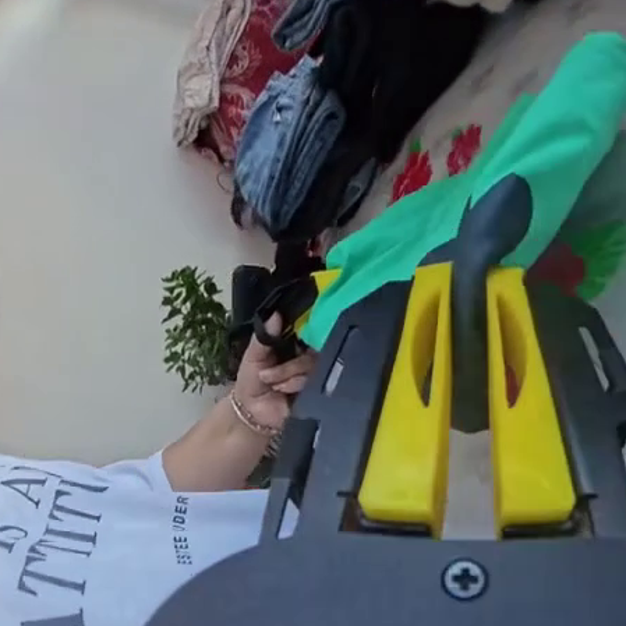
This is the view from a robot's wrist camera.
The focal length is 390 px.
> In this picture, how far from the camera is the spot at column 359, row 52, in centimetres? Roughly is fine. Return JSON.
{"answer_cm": 61}
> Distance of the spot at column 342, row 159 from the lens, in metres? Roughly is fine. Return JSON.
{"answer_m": 0.85}
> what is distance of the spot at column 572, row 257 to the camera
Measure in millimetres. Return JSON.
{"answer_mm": 283}
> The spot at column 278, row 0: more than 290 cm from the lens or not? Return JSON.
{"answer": false}
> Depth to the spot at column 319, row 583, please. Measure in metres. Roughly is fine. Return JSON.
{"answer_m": 0.05}
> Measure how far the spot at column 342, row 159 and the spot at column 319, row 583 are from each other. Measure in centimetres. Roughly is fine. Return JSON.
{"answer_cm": 89}
